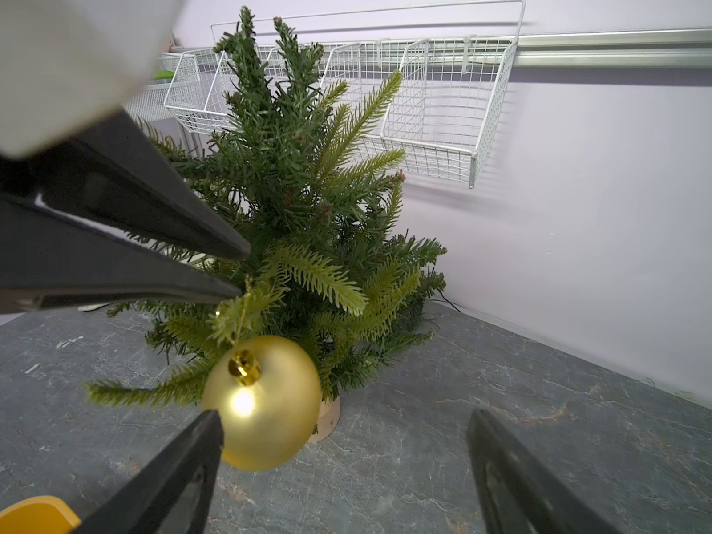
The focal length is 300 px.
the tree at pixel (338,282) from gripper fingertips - 0.08 metres.
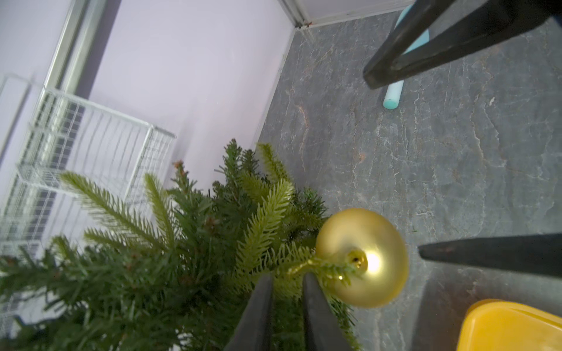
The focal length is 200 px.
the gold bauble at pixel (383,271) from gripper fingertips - 0.06 metres.
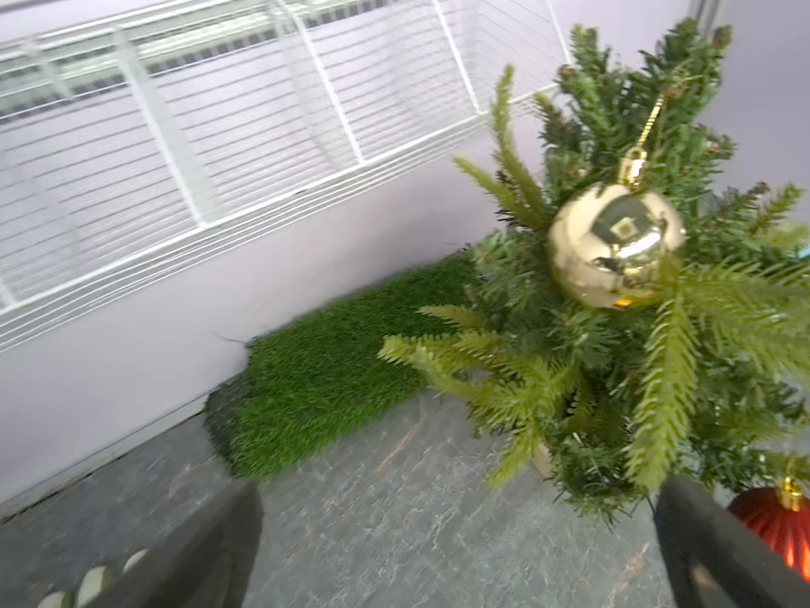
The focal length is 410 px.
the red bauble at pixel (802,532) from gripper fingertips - 0.21 metres.
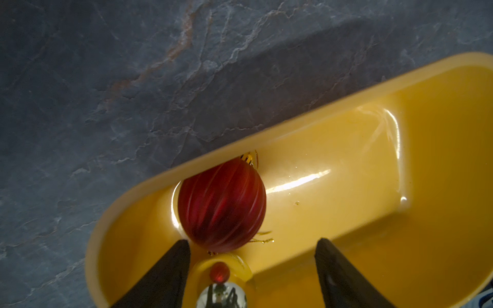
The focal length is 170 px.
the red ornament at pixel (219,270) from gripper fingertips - 0.05 metres.
